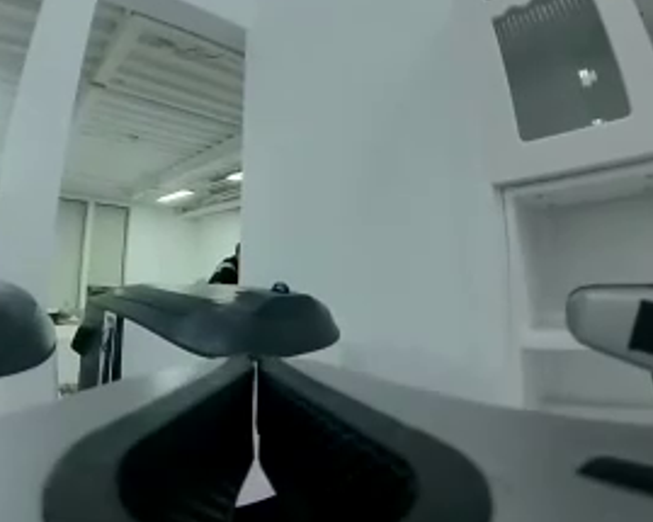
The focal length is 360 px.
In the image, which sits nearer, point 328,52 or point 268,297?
point 268,297

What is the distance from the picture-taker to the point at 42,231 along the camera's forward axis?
104.3 cm

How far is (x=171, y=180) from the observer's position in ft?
15.629

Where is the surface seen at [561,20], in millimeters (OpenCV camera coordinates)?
(426, -381, 508)

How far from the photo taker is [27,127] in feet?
3.180

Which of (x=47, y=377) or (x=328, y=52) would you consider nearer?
(x=47, y=377)

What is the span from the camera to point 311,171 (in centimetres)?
134.2

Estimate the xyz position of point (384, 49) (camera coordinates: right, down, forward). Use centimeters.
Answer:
(21.7, -68.8, 109.7)

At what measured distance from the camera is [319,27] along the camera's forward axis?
1.312m

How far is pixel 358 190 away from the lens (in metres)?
1.191

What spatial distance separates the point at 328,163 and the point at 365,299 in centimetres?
48.7

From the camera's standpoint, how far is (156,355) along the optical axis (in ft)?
2.302

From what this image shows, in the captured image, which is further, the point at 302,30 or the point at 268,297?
the point at 302,30

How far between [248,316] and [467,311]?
54.6cm

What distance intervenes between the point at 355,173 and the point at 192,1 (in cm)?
124.7

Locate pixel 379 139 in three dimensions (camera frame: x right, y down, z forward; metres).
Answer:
(0.178, -0.378, 1.128)

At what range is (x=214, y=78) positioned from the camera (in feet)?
8.666

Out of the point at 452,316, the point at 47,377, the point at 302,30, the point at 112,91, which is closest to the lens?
the point at 47,377

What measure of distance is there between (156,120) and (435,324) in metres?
3.430

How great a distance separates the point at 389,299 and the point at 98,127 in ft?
12.372

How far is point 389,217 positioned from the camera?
1110 mm

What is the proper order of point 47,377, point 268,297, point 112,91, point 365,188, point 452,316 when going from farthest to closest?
point 112,91
point 365,188
point 452,316
point 268,297
point 47,377

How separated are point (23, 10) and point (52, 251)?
5.962ft
